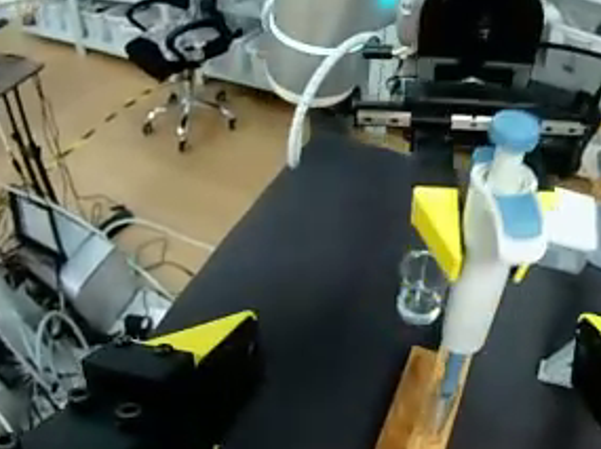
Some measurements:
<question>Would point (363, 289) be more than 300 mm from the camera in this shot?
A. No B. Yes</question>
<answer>B.</answer>
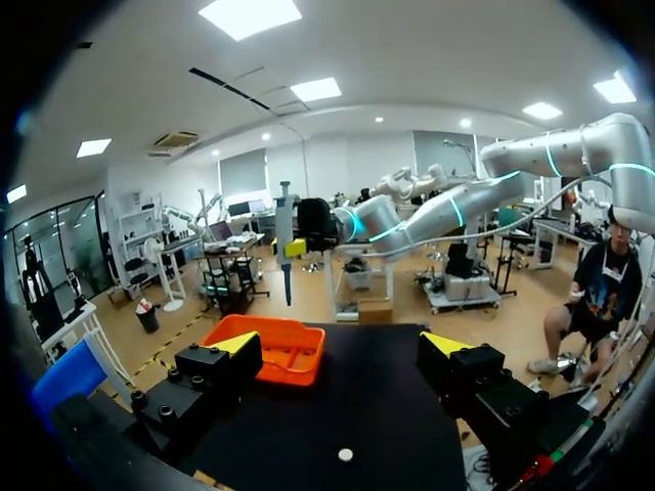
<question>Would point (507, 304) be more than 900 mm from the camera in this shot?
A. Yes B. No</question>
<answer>A.</answer>
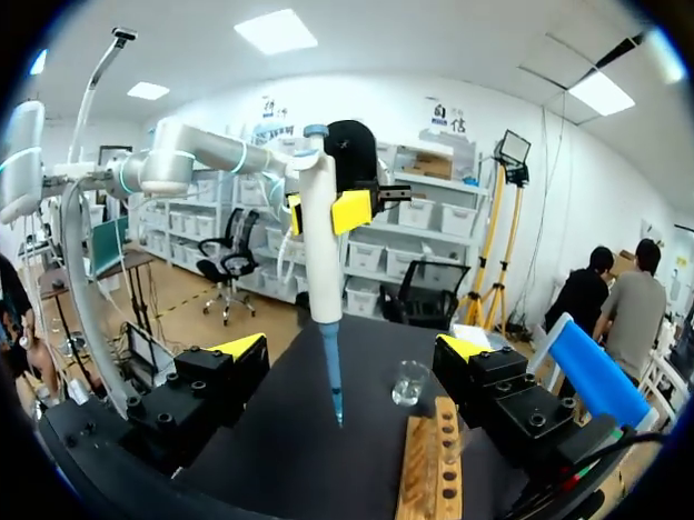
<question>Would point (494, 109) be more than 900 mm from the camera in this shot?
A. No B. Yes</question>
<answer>B.</answer>
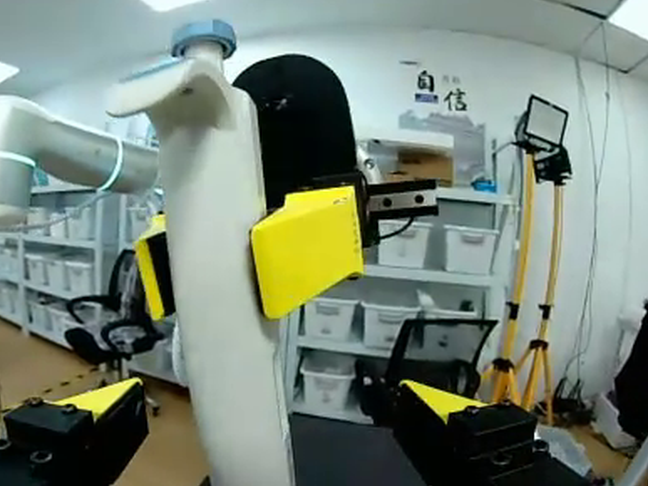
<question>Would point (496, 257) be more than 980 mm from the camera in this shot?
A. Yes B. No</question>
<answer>A.</answer>
